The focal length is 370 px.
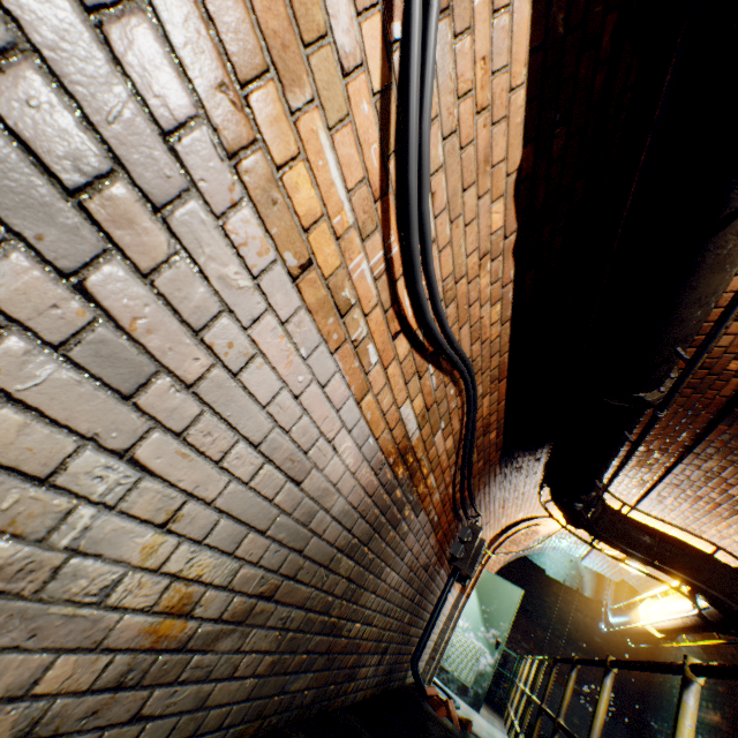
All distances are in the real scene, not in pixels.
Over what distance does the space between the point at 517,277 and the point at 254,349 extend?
66.1 inches

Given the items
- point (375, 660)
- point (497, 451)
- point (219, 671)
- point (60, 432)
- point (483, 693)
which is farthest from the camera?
point (483, 693)

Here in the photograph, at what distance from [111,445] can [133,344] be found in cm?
21

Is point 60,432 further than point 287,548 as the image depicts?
No

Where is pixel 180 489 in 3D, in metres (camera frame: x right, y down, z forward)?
(-0.46, 0.29, 0.89)

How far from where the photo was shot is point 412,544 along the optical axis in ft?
9.11

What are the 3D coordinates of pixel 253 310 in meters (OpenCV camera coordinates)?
(-0.28, -0.14, 0.89)

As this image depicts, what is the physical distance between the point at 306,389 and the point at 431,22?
1010 millimetres

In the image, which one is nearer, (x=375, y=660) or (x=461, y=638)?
(x=375, y=660)

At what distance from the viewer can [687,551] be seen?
4.10 m

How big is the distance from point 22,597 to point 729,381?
4732 millimetres

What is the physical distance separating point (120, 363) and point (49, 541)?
357mm

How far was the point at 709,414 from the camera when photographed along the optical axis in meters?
3.76

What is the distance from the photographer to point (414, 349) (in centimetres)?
166

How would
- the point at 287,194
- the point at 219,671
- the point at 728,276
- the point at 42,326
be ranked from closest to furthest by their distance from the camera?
the point at 42,326 < the point at 287,194 < the point at 219,671 < the point at 728,276

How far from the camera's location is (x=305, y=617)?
168 centimetres

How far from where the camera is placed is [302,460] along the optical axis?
127 cm

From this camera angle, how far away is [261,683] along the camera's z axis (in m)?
1.54

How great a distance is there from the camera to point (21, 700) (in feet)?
2.43

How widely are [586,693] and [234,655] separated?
576 inches

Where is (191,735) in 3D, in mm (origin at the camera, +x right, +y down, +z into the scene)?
(-602, 1246, 1256)

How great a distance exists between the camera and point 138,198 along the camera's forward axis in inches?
24.7

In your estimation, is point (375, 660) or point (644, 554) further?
point (644, 554)
